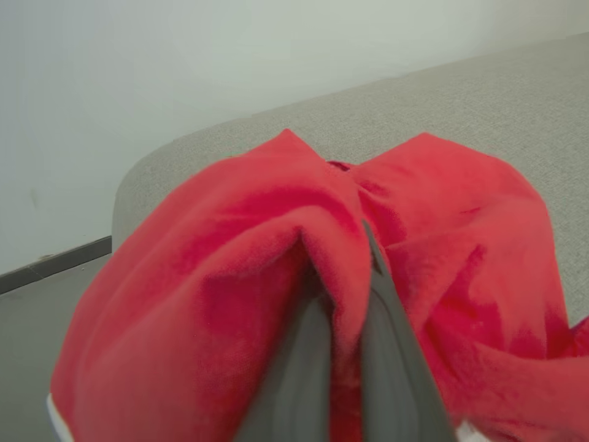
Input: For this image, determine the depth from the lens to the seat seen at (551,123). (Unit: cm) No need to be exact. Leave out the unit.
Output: 32
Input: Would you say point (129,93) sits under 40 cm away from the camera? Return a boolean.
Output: False
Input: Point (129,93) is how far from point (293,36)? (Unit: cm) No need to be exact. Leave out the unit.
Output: 31
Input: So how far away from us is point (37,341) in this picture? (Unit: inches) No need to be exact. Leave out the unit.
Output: 26
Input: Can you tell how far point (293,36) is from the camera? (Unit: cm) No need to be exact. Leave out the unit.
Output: 60
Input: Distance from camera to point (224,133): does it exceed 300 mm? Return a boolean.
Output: True
